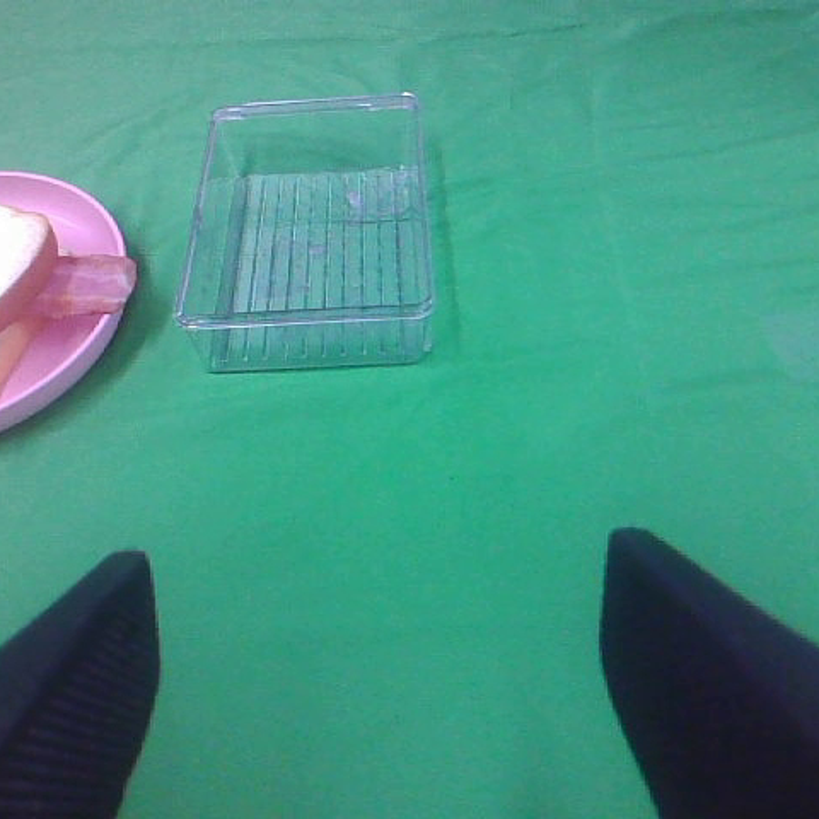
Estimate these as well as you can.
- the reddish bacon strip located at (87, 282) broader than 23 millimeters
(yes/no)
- Yes
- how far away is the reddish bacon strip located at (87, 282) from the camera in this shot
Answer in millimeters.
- 467 millimeters
